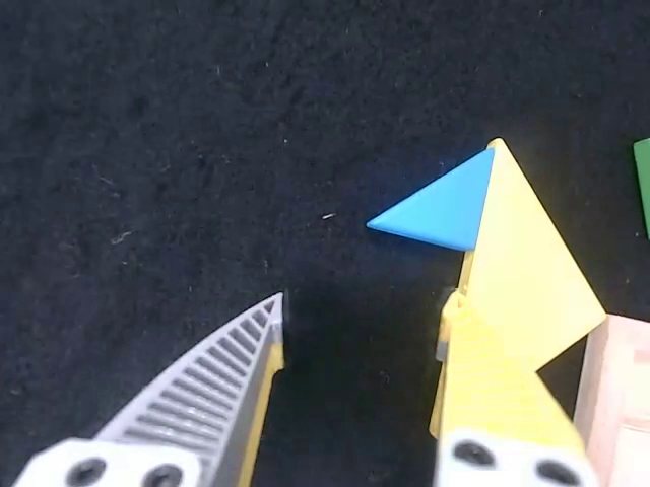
For this image, determine the depth of the blue triangle at [436, 207]. (in cm) Answer: Approx. 14.6 cm.
How far does the camera sit from the yellow triangle at [523, 264] in cm? Answer: Approx. 15.1 cm.
Straight-line distance, the blue triangle at [436, 207] to the yellow triangle at [523, 264] in cm? Answer: Approx. 3.5 cm.
Which is the closer of the two, the spot at [322, 438] or the spot at [275, 346]? Answer: The spot at [275, 346].
Range to the spot at [295, 89] in cm? Answer: Approx. 14.6 cm.
Is the spot at [56, 262] less than 30 cm out from the lens? Return a boolean. Answer: True
How far into the scene is the spot at [129, 43], counting from the camera in cm? Answer: Approx. 14.0 cm.
